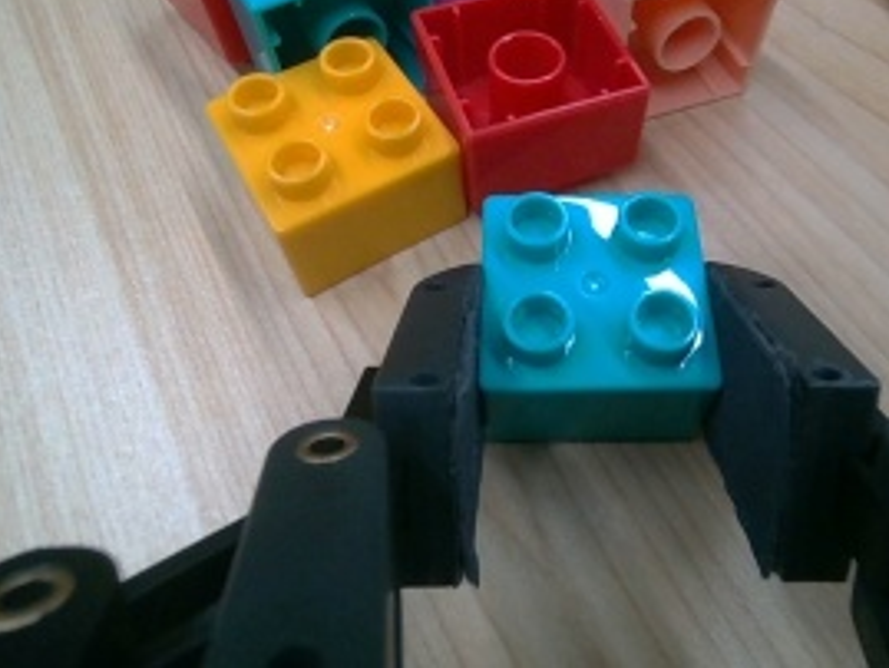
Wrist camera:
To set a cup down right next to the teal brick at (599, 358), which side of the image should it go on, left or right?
right
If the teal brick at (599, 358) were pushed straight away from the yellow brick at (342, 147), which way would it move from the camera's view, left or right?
right
